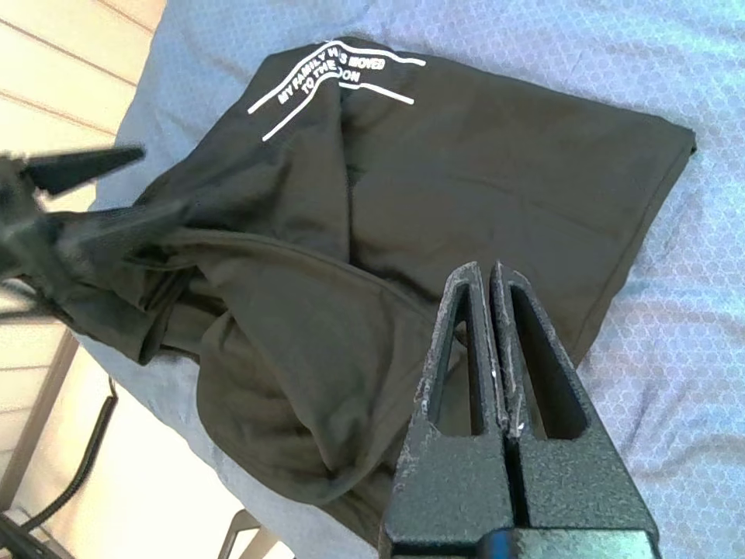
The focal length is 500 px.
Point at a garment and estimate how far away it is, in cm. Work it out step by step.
Position in the image: (393, 165)
Endpoints: (219, 445), (519, 81)
Apparent size = √((519 − 219)² + (445 − 81)²) = 472 px
Actual size ≈ 33.3 cm
Distance from the camera = focal length × actual size / apparent size = 500 × 33.3 / 472 = 35.3 cm
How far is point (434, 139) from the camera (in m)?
0.335
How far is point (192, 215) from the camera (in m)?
0.351
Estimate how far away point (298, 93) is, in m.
0.379
